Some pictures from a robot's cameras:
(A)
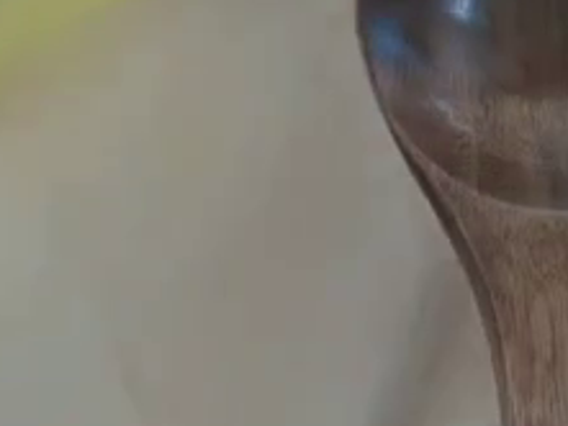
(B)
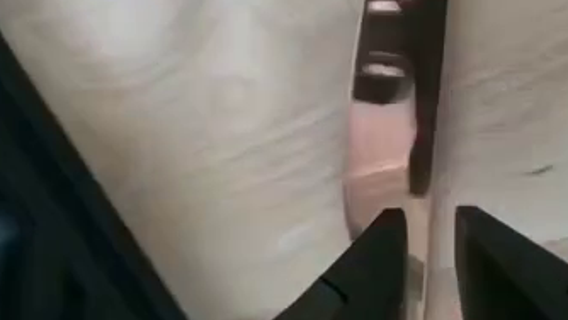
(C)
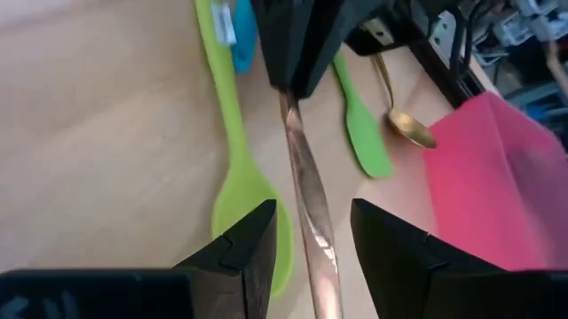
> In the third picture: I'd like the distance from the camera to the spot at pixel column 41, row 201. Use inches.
4.4 inches
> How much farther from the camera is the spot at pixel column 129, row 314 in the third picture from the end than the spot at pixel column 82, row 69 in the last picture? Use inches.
1.7 inches
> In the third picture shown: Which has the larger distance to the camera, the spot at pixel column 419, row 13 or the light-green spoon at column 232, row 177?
the spot at pixel column 419, row 13
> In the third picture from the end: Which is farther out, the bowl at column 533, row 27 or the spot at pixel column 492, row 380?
the spot at pixel column 492, row 380
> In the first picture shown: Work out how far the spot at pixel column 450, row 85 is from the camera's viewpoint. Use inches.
4.4 inches
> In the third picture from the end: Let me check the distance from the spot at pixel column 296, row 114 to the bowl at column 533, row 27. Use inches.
3.9 inches
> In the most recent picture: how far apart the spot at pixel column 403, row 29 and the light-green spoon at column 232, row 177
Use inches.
6.5 inches
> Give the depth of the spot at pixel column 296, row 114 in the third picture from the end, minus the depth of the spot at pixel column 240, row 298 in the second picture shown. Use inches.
1.6 inches
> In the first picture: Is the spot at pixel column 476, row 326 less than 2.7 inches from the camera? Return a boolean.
false
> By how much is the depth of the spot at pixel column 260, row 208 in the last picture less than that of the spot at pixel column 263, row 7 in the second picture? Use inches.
1.2 inches
